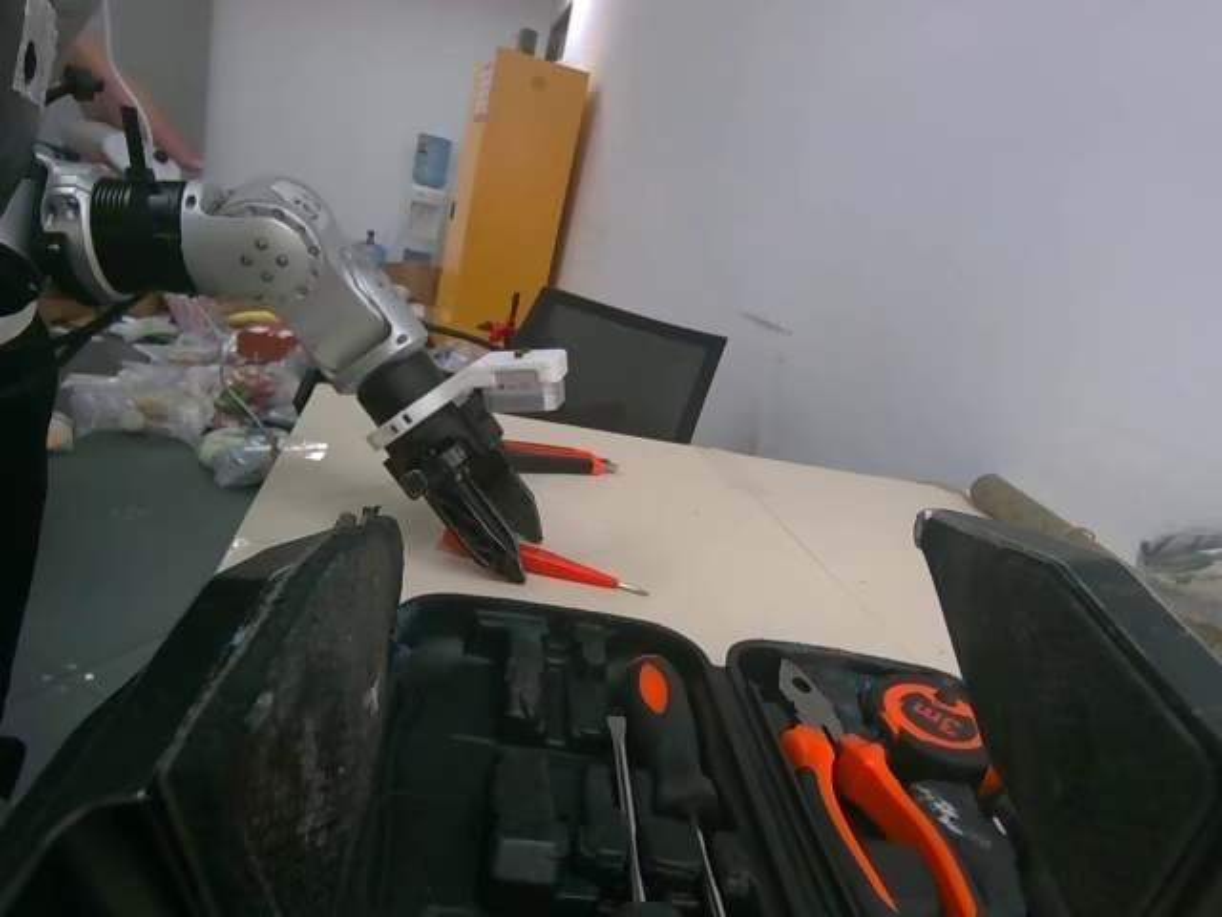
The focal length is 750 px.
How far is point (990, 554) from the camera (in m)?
0.08
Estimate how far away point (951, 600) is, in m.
0.09
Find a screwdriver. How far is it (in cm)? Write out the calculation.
Pixel: (659, 711)
Edges: (655, 795), (708, 779)
Size in pixels = sqrt((708 - 655)^2 + (795 - 779)^2) = 55 px
True size ≈ 2.1 cm
Distance = focal length * true size / size in pixels = 750 * 2.1 / 55 = 28.6 cm
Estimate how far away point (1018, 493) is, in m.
0.77
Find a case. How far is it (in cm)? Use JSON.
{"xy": [325, 749], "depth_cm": 6.9}
